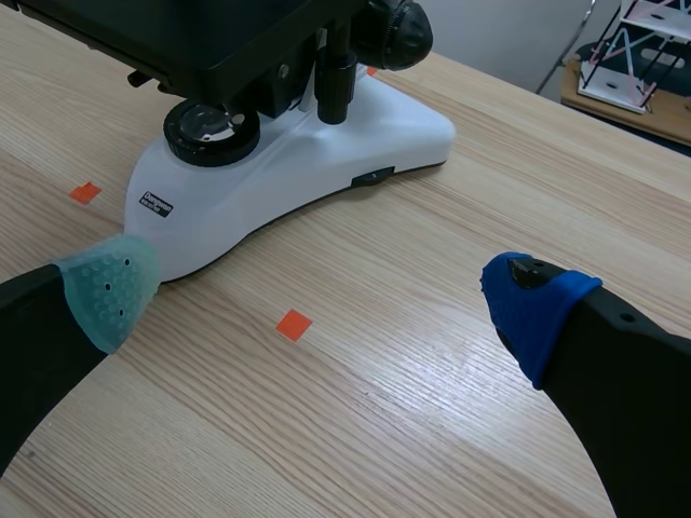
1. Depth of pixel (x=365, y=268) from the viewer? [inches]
Approximately 13.4 inches
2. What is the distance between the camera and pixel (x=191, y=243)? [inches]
Approximately 11.2 inches
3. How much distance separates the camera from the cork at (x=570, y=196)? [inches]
Can't see any cork
